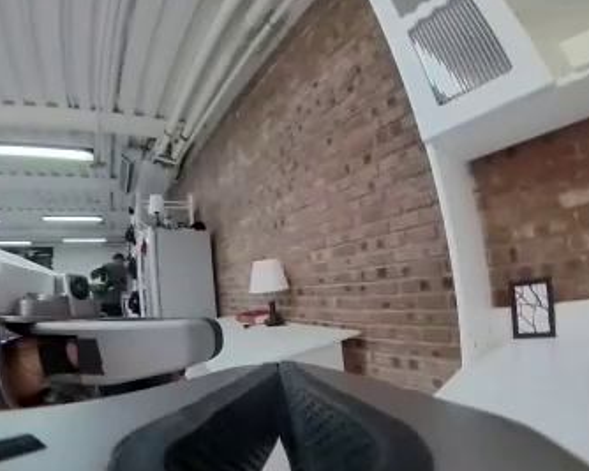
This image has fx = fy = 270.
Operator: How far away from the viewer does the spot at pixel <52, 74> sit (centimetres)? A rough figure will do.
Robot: 152 centimetres.
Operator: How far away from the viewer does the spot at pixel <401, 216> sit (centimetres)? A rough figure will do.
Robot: 93 centimetres.
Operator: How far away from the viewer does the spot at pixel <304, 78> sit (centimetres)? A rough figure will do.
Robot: 133 centimetres.
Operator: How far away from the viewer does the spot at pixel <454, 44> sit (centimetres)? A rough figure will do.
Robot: 46 centimetres.
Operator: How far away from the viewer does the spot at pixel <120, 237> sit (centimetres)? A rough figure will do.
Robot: 422 centimetres.
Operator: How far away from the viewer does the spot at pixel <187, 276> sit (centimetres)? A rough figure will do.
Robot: 207 centimetres.
